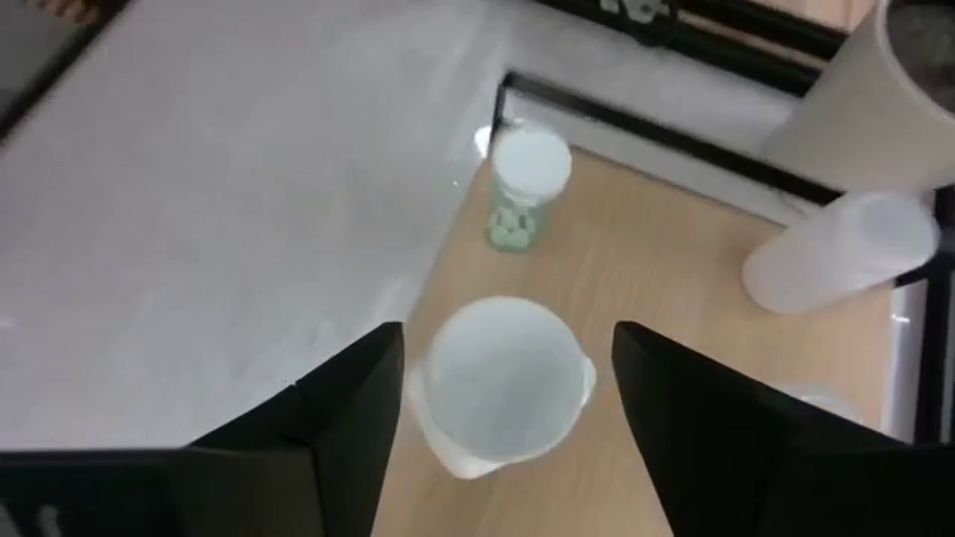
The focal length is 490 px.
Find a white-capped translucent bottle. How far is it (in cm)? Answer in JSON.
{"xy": [531, 151], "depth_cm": 16.5}
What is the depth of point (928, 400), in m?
0.348
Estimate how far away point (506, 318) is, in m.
0.120
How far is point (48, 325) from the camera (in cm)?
33.7
